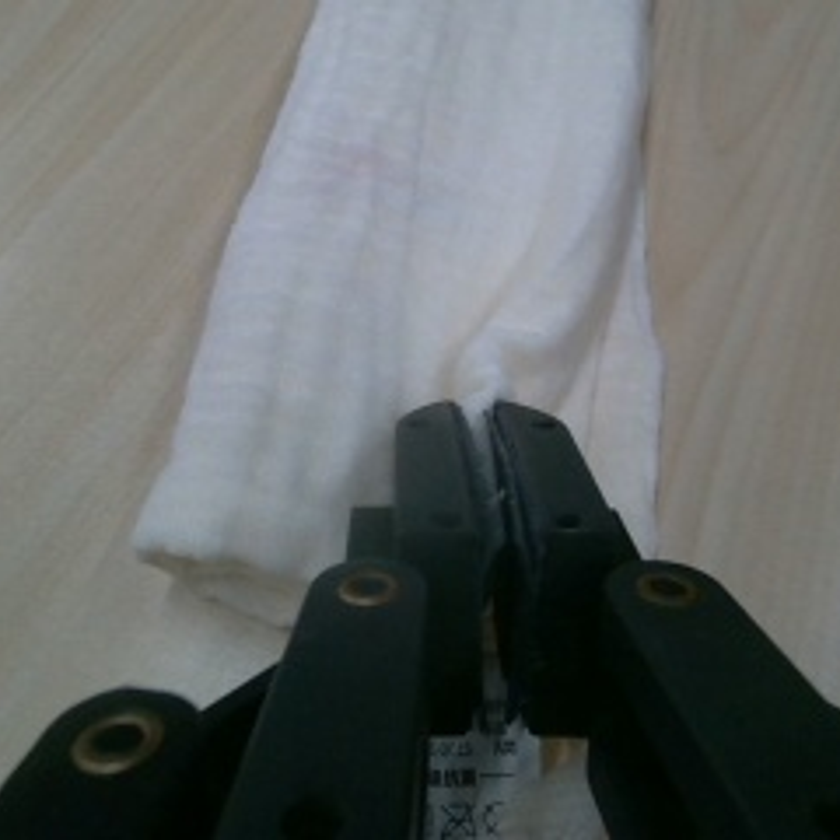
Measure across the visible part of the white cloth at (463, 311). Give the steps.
Real size ≈ 7.6 cm
Endpoints: (211, 311), (649, 311)
Apparent size = 649 - 211 = 438 px
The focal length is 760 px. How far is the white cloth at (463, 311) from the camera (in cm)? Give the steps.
Distance = focal length * real size / apparent size = 760 * 7.6 / 438 = 13.2 cm
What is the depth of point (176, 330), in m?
0.136
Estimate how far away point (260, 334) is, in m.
0.111
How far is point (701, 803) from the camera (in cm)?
5.2
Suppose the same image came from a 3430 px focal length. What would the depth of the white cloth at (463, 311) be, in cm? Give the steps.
Distance = focal length * real size / apparent size = 3430 * 7.6 / 438 = 59.5 cm
